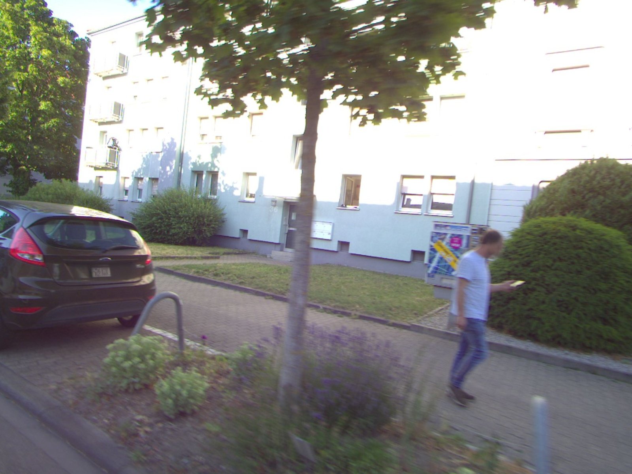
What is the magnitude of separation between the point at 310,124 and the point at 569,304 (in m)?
5.40

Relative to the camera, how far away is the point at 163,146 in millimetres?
21482

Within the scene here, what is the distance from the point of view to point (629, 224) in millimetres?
7913

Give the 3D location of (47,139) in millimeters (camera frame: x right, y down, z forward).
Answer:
(-17988, -6280, 26733)

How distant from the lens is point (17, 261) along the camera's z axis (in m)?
3.71

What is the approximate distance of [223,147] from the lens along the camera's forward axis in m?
19.6

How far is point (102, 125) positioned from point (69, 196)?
16.5ft

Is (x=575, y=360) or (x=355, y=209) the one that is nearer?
(x=575, y=360)

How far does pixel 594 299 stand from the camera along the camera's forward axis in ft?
19.0

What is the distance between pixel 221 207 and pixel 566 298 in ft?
52.9

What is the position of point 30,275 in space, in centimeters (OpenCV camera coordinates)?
(-270, 35, 373)

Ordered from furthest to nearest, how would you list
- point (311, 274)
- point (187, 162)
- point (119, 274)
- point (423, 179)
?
point (187, 162)
point (423, 179)
point (119, 274)
point (311, 274)

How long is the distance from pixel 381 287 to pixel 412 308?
9.07 feet

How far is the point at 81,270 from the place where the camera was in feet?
13.1

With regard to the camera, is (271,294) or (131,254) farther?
(271,294)

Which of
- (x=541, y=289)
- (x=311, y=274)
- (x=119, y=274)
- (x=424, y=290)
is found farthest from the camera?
(x=424, y=290)

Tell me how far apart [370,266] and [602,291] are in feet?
31.2

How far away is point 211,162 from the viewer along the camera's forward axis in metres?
20.0

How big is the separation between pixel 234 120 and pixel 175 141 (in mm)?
19275

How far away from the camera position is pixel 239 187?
61.8 ft

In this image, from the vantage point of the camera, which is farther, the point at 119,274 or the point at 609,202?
the point at 609,202

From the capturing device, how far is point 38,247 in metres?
3.84

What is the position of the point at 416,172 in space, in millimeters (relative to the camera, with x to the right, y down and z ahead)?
(3668, -2241, 14167)
